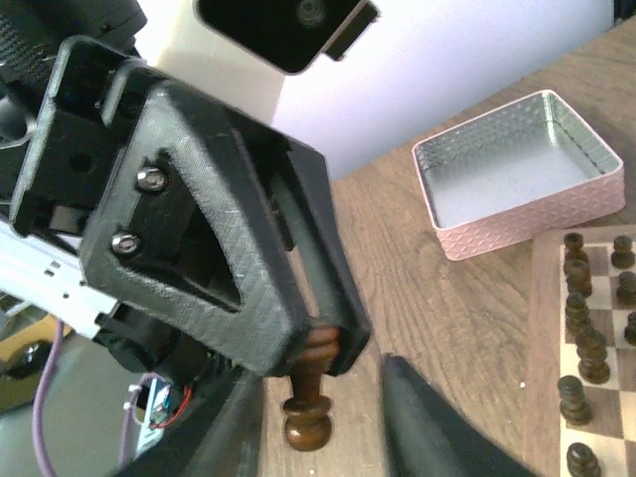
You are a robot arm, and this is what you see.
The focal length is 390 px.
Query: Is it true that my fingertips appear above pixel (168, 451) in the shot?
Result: yes
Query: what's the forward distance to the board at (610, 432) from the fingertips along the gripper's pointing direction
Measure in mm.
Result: 97
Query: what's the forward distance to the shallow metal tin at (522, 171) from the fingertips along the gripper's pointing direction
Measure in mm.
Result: 373
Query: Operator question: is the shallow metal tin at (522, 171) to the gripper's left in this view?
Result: no
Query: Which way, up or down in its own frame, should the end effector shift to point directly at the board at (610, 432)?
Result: down
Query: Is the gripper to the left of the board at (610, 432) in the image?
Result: yes
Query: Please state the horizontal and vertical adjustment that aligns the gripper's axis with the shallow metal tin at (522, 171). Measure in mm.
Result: 234 to the right, 48 down
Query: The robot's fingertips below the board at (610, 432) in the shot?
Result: no
